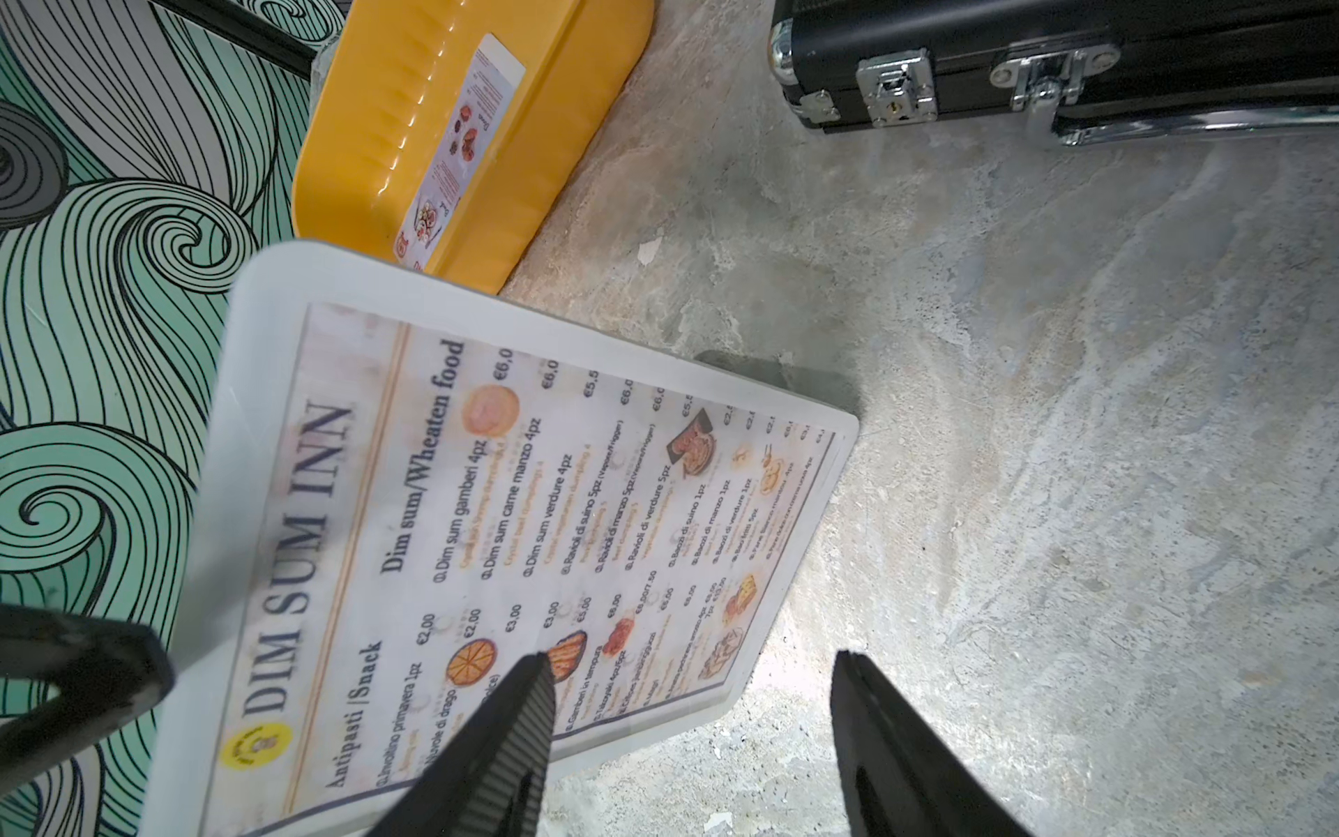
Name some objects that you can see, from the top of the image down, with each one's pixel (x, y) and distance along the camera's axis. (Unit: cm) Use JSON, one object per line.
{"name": "black briefcase", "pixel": [1079, 72], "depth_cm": 16.3}
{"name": "yellow plastic container", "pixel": [388, 102], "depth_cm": 43.6}

